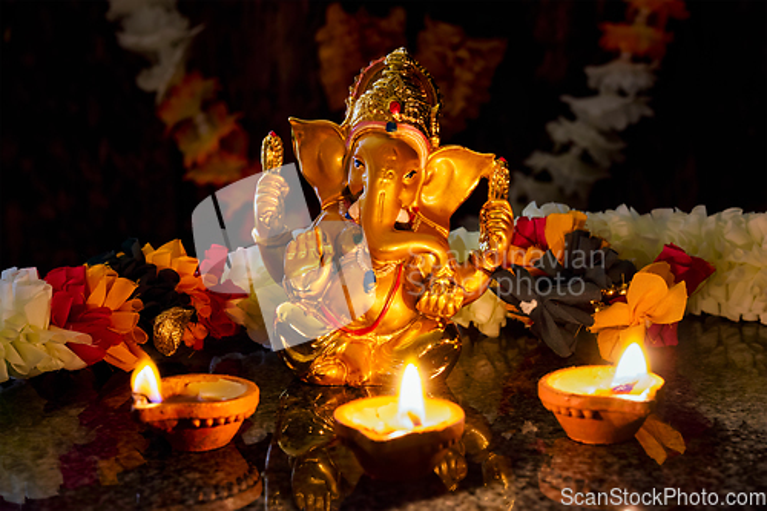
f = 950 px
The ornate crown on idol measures 43 mm across.
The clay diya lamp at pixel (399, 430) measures 55 mm across.
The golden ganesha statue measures 141 mm across.
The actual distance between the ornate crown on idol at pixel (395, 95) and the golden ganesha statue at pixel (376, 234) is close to 79 mm.
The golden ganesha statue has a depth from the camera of 530 mm.
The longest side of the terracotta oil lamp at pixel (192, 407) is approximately 56 mm.
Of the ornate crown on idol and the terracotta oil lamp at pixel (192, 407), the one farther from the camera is the ornate crown on idol.
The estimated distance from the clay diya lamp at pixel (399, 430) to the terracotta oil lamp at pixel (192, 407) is 97 mm.
